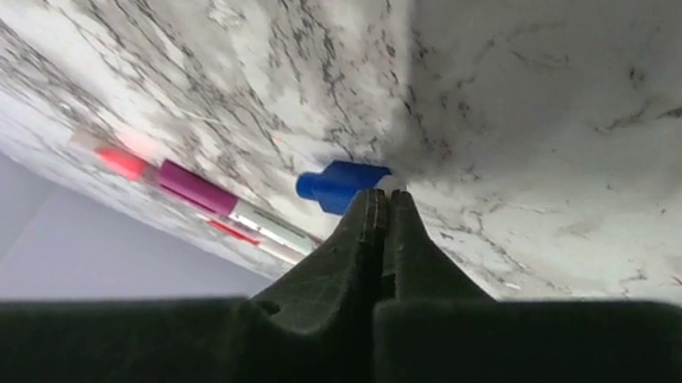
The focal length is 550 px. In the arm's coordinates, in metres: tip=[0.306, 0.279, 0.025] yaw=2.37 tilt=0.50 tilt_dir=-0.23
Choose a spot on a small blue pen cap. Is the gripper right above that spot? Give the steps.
Small blue pen cap: at (333, 188)
Going straight down, the gripper lands at: (405, 171)
Error right in the image ~ -0.019 m
Error up in the image ~ -0.010 m
Image right, in the arm's axes = (cos(yaw), sin(yaw)) = (cos(2.37), sin(2.37)) = (-0.717, 0.697)
Image up, in the arm's axes = (-sin(yaw), cos(yaw)) = (-0.697, -0.717)
Move = error right * image right + error up * image up = -0.019 * (-0.717, 0.697) + (-0.010) * (-0.697, -0.717) = (0.021, -0.006) m
Goal = tip + move = (0.306, 0.279) + (0.021, -0.006) = (0.327, 0.273) m
Distance to move = sqrt(0.021**2 + (-0.006)**2) = 0.022 m
Lined up (within 0.02 m)? 0.022 >= 0.02, so no
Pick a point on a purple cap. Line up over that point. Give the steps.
Purple cap: at (190, 188)
Going straight down, the gripper lands at: (405, 171)
Error right in the image ~ -0.117 m
Error up in the image ~ -0.115 m
Image right, in the arm's axes = (cos(yaw), sin(yaw)) = (cos(2.37), sin(2.37)) = (-0.717, 0.697)
Image up, in the arm's axes = (-sin(yaw), cos(yaw)) = (-0.697, -0.717)
Move = error right * image right + error up * image up = -0.117 * (-0.717, 0.697) + (-0.115) * (-0.697, -0.717) = (0.164, 0.001) m
Goal = tip + move = (0.306, 0.279) + (0.164, 0.001) = (0.470, 0.280) m
Distance to move = sqrt(0.164**2 + 0.001**2) = 0.164 m
Lined up to begin with (within 0.02 m)? 0.164 >= 0.02, so no
